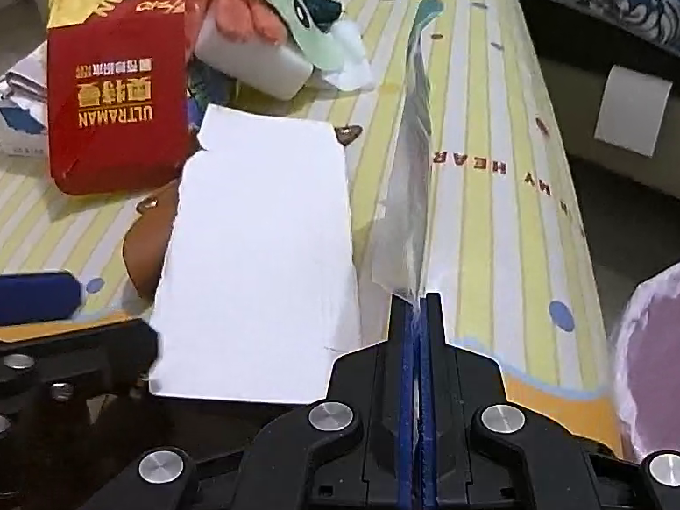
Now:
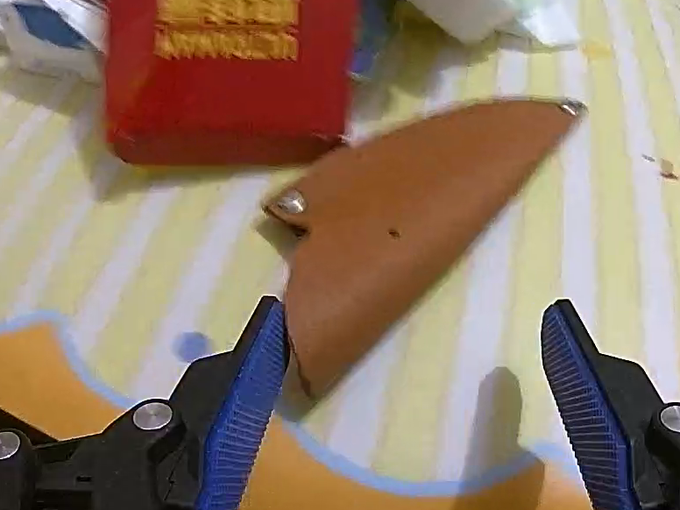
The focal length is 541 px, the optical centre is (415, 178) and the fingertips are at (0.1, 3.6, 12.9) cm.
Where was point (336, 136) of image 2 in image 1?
[180, 165]
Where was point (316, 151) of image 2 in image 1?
[170, 176]
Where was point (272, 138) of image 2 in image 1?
[146, 169]
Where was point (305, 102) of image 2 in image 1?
[160, 146]
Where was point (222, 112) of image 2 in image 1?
[115, 157]
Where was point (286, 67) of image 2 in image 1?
[147, 126]
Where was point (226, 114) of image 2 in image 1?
[118, 158]
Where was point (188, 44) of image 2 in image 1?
[94, 118]
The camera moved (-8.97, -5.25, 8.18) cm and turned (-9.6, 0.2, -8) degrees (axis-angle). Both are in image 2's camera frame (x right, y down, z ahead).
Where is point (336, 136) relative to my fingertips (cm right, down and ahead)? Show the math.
Same point in image 1: (180, 165)
Lens distortion: too large to triangulate
Depth ≈ 17.2 cm
Right of the camera = (x − centre x) × depth ÷ focal length = (336 − 415) × 17.2 ÷ 541 = -2.5 cm
Down from the camera = (y − centre y) × depth ÷ focal length = (136 − 178) × 17.2 ÷ 541 = -1.3 cm
From the fingertips = (right, down, depth) − fingertips = (-2.5, -1.3, 17.2) − (0.1, 3.6, 12.9) = (-2.6, -4.9, 4.3) cm
Between the fingers? no
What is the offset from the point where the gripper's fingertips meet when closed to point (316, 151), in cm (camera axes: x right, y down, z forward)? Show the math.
Same point in image 1: (170, 176)
Lens distortion: too large to triangulate
Depth ≈ 17.5 cm
Right of the camera = (x − centre x) × depth ÷ focal length = (316 − 415) × 17.5 ÷ 541 = -3.2 cm
Down from the camera = (y − centre y) × depth ÷ focal length = (151 − 178) × 17.5 ÷ 541 = -0.9 cm
From the fingertips = (right, down, depth) − fingertips = (-3.2, -0.9, 17.5) − (0.1, 3.6, 12.9) = (-3.3, -4.5, 4.6) cm
Between the fingers? no
